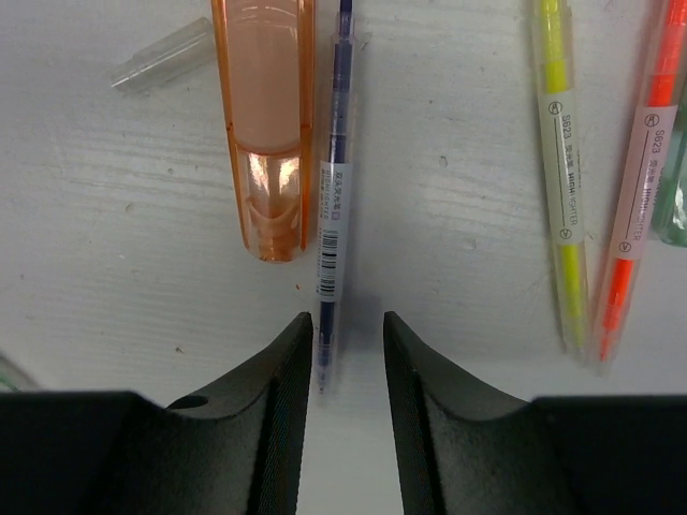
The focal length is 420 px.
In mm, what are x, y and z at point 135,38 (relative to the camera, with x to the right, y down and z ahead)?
(-62, -65, 119)

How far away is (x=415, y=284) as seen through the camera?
15.3 centimetres

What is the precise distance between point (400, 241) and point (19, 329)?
15.1 centimetres

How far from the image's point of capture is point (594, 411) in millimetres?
33

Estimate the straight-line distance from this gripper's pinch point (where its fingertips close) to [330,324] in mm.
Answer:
8

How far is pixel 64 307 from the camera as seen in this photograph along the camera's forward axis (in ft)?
0.52

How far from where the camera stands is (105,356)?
168mm

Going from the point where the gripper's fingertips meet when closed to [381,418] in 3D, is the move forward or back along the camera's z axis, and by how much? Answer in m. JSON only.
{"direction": "forward", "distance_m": 0.032}

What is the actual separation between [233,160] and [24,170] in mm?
73

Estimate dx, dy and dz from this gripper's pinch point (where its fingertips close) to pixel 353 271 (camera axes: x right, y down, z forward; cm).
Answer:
(0.2, -1.5, 0.2)

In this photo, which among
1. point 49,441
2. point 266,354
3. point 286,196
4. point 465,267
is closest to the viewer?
point 49,441

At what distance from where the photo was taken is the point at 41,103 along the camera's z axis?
0.13m

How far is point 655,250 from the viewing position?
147mm

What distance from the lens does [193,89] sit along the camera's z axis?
0.410 ft

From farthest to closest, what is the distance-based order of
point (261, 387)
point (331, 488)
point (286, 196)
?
1. point (331, 488)
2. point (286, 196)
3. point (261, 387)

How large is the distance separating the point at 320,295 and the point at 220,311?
0.134 ft

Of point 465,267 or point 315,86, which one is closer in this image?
point 315,86

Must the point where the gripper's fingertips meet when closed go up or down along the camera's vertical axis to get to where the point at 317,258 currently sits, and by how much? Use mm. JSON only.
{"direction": "up", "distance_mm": 20}

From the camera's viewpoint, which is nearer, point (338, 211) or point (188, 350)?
point (338, 211)

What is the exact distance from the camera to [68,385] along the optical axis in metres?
0.17

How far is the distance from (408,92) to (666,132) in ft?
0.25

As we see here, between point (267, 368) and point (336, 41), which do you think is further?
point (336, 41)

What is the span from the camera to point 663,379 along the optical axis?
0.17 metres

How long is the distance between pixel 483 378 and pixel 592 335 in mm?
45

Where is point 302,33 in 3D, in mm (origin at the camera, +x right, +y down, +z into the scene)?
(-13, -60, 108)

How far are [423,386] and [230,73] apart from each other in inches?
3.65

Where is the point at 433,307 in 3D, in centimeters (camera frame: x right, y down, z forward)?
(3.0, 1.6, 15.7)
